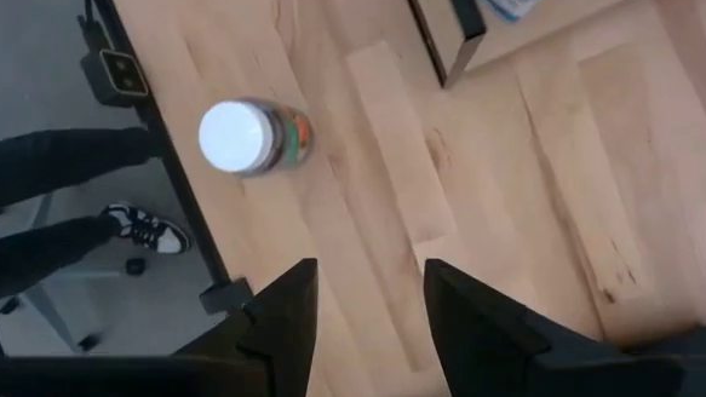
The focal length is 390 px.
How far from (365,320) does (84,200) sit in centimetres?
139.5

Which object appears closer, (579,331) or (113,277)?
(579,331)

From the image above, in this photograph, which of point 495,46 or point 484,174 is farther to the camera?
point 484,174

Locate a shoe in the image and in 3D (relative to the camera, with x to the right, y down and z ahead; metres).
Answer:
[148, 228], at (-0.689, 0.100, 1.289)

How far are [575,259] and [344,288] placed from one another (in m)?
0.219

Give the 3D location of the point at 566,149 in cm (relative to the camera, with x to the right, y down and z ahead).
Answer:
(18.7, -4.3, 35.1)

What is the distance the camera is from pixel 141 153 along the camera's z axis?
3.744 ft

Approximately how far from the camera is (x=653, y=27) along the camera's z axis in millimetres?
328

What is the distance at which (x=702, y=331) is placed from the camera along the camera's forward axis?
0.339 meters

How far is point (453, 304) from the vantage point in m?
0.085

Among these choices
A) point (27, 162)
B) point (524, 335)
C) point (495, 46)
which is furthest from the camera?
point (27, 162)

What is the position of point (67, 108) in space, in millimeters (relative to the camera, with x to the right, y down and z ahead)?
(-979, -309, 1301)

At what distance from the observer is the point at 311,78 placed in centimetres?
37.6

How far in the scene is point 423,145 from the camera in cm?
36.9

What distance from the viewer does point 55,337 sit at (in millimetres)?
1426

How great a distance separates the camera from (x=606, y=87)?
0.339 m

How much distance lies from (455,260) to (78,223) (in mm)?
1221

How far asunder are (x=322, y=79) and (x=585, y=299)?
320 millimetres
